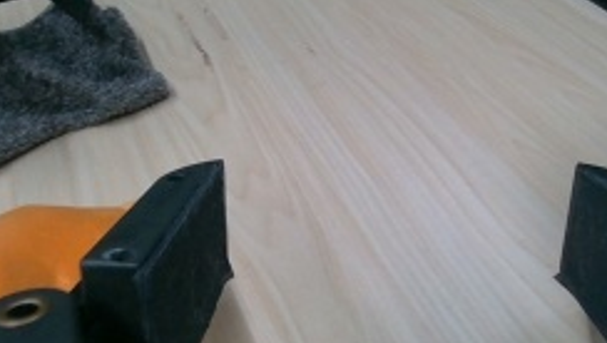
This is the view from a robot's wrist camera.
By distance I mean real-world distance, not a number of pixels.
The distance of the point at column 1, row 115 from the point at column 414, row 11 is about 34.1 cm.
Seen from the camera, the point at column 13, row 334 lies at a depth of 6.2 cm.
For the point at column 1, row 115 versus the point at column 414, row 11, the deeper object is the point at column 414, row 11.
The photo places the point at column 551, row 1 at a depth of 48.0 cm.
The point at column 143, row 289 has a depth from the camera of 6.9 cm.
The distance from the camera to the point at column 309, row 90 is 41.7 cm.
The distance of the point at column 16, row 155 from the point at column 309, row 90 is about 21.3 cm.
